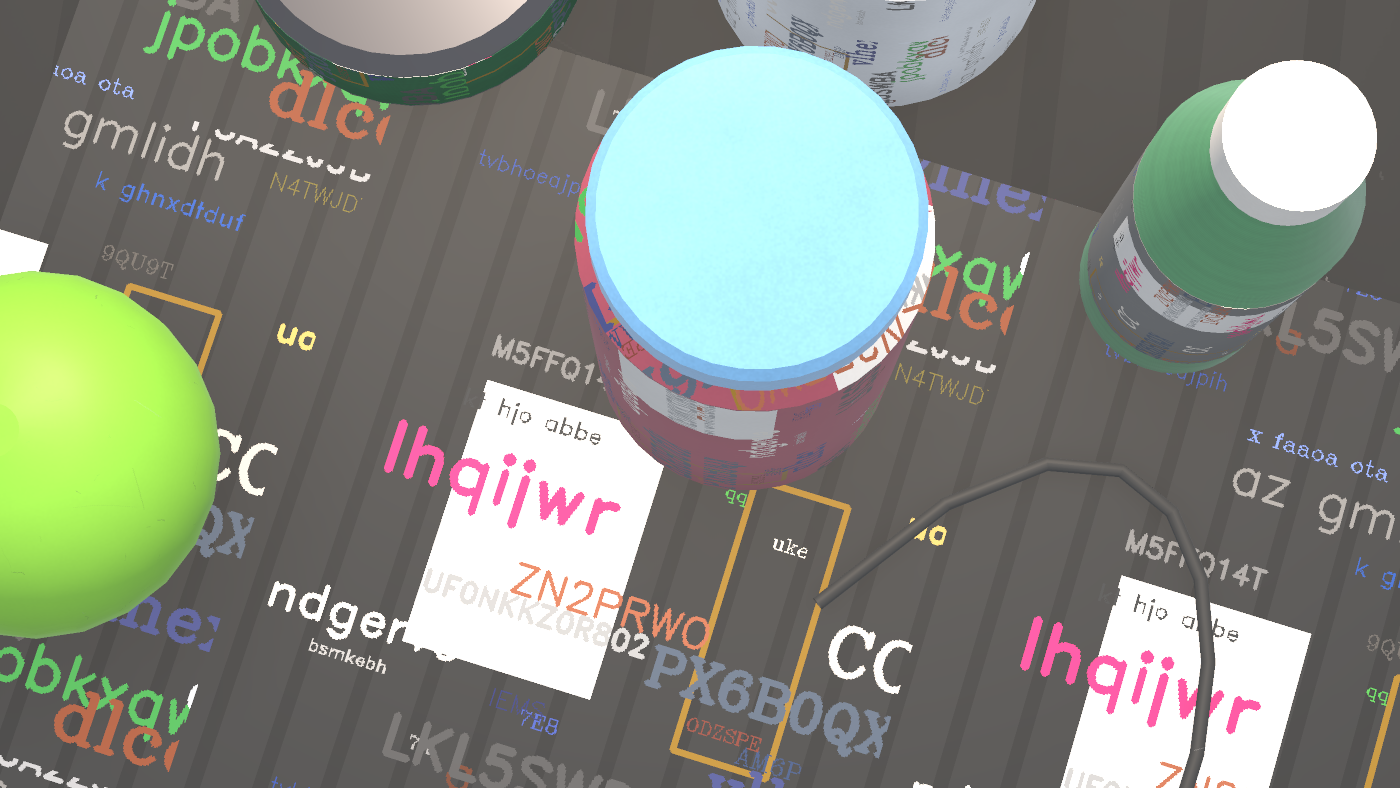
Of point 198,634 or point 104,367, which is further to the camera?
point 198,634

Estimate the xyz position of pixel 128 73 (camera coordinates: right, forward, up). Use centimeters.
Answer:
(-14.1, 68.4, 7.9)

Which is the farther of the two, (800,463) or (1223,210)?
(800,463)

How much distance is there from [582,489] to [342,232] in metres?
0.09

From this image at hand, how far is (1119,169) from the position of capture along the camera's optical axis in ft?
2.23

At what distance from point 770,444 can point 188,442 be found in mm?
131

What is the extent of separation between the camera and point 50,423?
1.948 ft

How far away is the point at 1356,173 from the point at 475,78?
225 millimetres

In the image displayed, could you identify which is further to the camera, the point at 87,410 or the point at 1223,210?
the point at 87,410

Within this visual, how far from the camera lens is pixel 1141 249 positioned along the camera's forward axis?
594 mm

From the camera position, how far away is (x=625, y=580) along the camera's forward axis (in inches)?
26.15

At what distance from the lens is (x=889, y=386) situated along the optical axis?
2.203ft

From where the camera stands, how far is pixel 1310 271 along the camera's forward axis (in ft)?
1.87

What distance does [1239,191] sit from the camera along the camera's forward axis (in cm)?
53.8

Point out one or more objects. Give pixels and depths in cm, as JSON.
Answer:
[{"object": "bottle", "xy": [1229, 216], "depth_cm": 55.4}]

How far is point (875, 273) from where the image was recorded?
520mm

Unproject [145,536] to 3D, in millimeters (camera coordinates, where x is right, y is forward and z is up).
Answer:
(-122, 608, -31)

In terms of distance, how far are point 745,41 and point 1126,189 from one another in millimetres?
115
